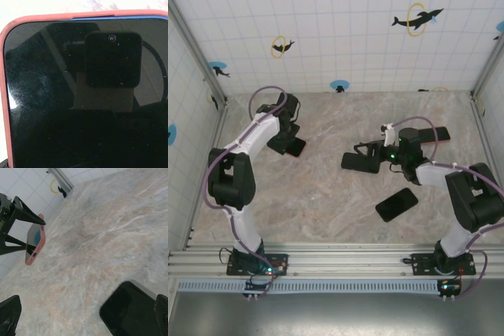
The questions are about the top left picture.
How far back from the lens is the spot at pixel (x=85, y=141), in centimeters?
7.8 cm
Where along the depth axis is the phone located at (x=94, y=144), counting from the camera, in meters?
0.078 m
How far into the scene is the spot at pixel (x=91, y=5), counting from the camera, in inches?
7.2 in
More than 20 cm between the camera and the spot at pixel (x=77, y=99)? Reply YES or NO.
NO
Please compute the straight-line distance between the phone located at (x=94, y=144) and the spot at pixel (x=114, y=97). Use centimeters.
2.0 cm
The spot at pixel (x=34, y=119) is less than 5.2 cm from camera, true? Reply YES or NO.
NO
